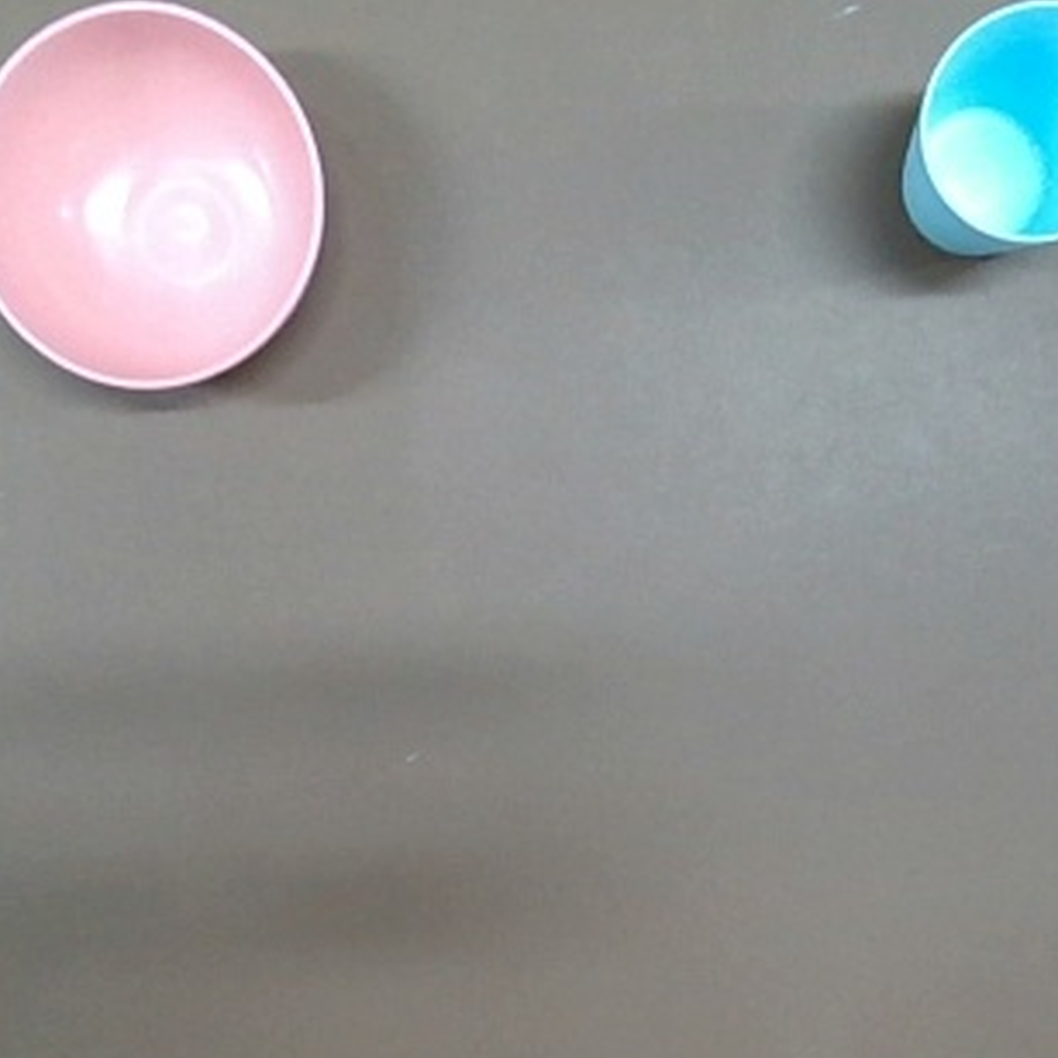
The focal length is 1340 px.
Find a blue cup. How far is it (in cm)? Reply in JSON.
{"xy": [1039, 112], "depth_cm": 48.7}
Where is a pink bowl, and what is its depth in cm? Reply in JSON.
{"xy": [143, 170], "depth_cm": 51.5}
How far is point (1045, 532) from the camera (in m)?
0.53
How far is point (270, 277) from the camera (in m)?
0.51
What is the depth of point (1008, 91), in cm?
48.7
